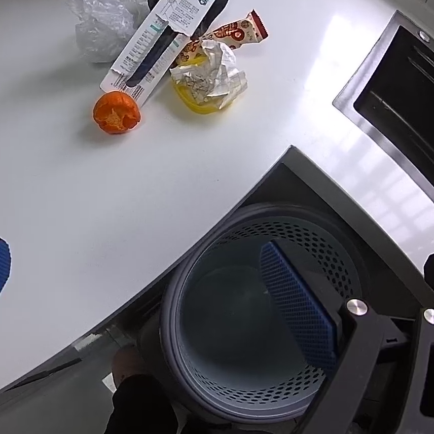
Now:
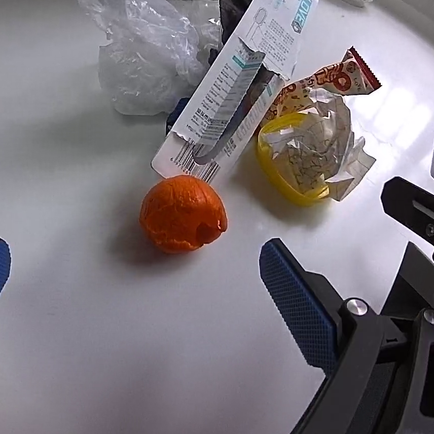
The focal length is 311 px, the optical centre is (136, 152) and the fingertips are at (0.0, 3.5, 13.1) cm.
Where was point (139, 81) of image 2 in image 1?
[97, 43]
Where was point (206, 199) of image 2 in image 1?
[124, 102]
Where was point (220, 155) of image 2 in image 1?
[143, 82]
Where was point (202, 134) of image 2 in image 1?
[129, 70]
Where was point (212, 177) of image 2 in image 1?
[139, 94]
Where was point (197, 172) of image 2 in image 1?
[128, 91]
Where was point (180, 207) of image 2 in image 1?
[111, 106]
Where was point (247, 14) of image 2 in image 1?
out of view
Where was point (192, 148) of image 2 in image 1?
[124, 78]
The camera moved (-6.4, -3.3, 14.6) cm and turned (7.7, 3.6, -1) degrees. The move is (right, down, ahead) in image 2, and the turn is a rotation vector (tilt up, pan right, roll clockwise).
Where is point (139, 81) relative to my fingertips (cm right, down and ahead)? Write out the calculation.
Same point in image 1: (97, 43)
Lens distortion: small
With the camera's turn undone = (97, 43) rotated by (-7.7, -3.6, 1) degrees = (80, 86)
Disparity in x = 80 - 139 = -59 px
Pixels from centre = 80 - 136 = -56 px
Depth = (focal length × move right - pixels from centre × move ahead) / disparity = (311 × (-6.4) - (-56) × 14.6) / (-59) = (-1990.4 - (-817.6)) / (-59) = -1172.8 / (-59) = 19.9 cm
Right of the camera = (x - centre x) × depth / focal length = (139 - 136) × 19.9 / 311 = 0.2 cm
Down from the camera = (y - centre y) × depth / focal length = (81 - 152) × 19.9 / 311 = -4.5 cm
From the fingertips = (right, down, depth) - fingertips = (0.2, -4.5, 19.9) - (0.0, 3.5, 13.1) = (0.2, -8.0, 6.8) cm
Between the fingers? no
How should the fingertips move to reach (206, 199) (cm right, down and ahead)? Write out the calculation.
Same point in image 1: (124, 102)
Lens distortion: small
With the camera's turn undone = (124, 102) rotated by (-7.7, -3.6, 1) degrees = (105, 144)
Disparity in x = 105 - 206 = -101 px
Pixels from centre = 105 - 136 = -31 px
Depth = (focal length × move right - pixels from centre × move ahead) / disparity = (311 × (-6.4) - (-31) × 14.6) / (-101) = (-1990.4 - (-452.6)) / (-101) = -1537.8 / (-101) = 15.2 cm
Right of the camera = (x - centre x) × depth / focal length = (206 - 136) × 15.2 / 311 = 3.4 cm
Down from the camera = (y - centre y) × depth / focal length = (199 - 152) × 15.2 / 311 = 2.3 cm
From the fingertips = (right, down, depth) - fingertips = (3.4, 2.3, 15.2) - (0.0, 3.5, 13.1) = (3.4, -1.2, 2.1) cm
Between the fingers? no
